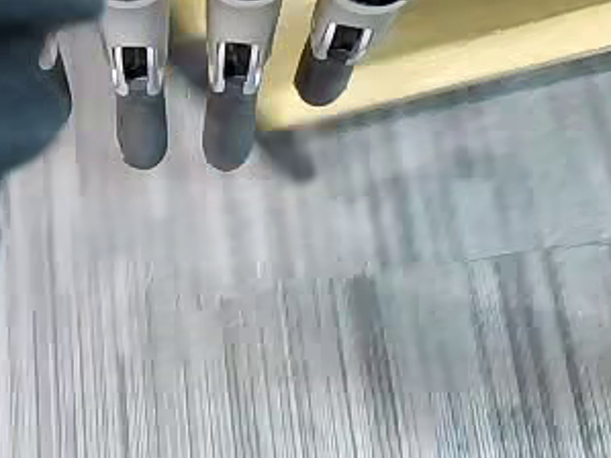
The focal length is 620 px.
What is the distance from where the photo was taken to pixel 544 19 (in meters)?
0.457

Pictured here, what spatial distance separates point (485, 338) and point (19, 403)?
0.465 meters

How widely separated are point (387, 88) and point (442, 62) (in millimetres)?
42

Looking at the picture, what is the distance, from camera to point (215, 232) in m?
0.604

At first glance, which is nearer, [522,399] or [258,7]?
[258,7]

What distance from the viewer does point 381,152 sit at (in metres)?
0.579

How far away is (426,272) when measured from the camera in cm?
56.2

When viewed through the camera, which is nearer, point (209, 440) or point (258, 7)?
point (258, 7)

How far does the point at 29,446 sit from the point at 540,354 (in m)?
0.494

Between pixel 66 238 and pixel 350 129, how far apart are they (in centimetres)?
32.0

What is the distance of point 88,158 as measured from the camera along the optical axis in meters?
0.643

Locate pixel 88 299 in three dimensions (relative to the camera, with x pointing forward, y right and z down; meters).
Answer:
(0.626, -0.227, 0.075)

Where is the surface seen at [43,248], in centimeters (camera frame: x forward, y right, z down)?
(64.4, -28.6, 2.2)

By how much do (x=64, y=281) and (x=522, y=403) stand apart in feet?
1.449

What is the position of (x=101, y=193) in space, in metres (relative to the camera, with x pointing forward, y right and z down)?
(0.635, -0.218, -0.038)

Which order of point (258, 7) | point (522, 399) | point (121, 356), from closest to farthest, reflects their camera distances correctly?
point (258, 7)
point (522, 399)
point (121, 356)

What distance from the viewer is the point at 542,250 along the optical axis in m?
0.547

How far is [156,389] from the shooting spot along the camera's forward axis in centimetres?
60.1

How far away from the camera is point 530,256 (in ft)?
1.797

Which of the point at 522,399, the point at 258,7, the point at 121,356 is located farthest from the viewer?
the point at 121,356

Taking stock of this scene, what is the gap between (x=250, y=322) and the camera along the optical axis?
58.9cm

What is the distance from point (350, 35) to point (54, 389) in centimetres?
58.6

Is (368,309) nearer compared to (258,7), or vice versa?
(258,7)
